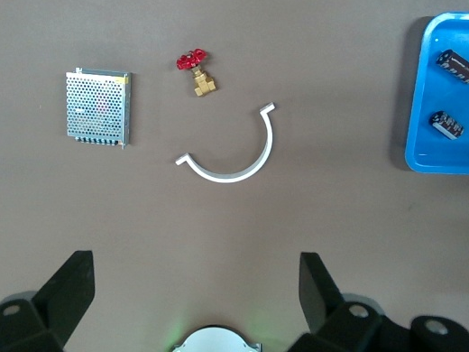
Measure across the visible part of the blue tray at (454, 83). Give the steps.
Actual size ≈ 26.5 cm
Edge pixels: (454, 13), (454, 172)
Size in pixels = 172 - 13 = 159 px
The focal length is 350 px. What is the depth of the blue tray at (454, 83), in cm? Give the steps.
Distance = focal length * actual size / size in pixels = 350 * 26.5 / 159 = 58.3 cm
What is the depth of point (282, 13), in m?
0.579
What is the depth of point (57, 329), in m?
0.119
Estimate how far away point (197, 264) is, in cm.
69.6
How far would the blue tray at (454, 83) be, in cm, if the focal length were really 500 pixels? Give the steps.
Distance = focal length * actual size / size in pixels = 500 * 26.5 / 159 = 83.3 cm
